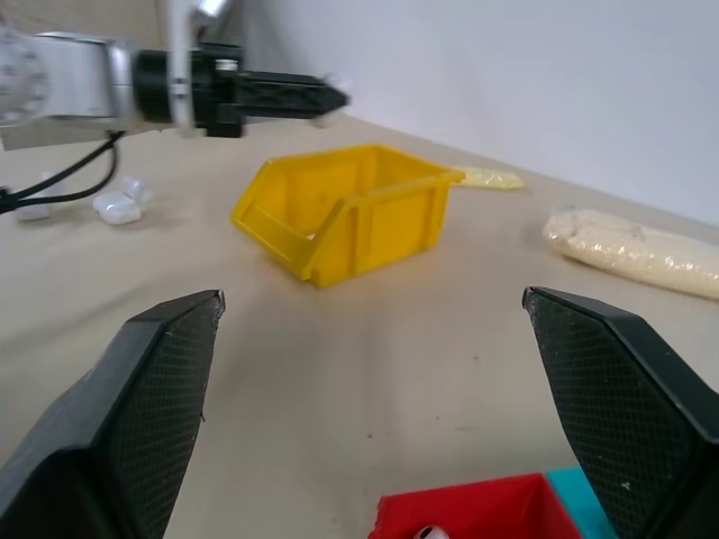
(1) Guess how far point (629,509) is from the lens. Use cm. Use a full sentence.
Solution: Point (629,509) lies at roughly 6.6 cm from the camera.
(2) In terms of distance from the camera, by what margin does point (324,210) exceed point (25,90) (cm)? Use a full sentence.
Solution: Taking point (25,90) as the reference, point (324,210) is farther away by 19.9 cm.
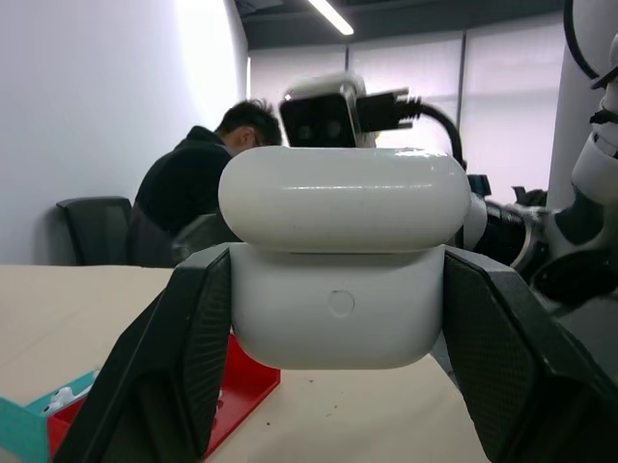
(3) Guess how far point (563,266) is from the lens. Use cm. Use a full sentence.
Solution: Point (563,266) lies at roughly 30.2 cm from the camera.
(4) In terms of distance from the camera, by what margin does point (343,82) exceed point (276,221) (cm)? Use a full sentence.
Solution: Taking point (276,221) as the reference, point (343,82) is farther away by 12.5 cm.
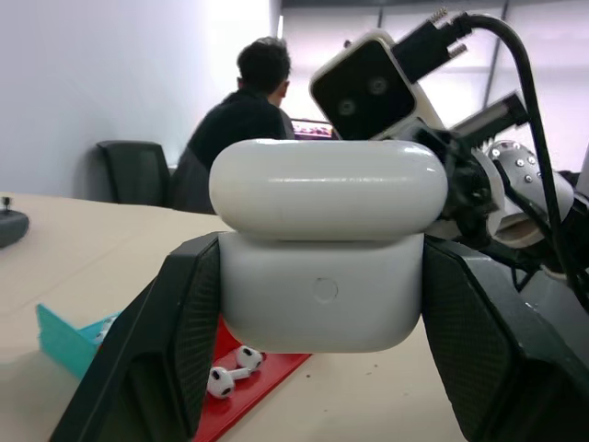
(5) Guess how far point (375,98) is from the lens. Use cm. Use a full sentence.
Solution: Point (375,98) lies at roughly 17.8 cm from the camera.
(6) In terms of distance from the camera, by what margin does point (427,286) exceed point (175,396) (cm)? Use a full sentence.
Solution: Taking point (175,396) as the reference, point (427,286) is farther away by 2.4 cm.
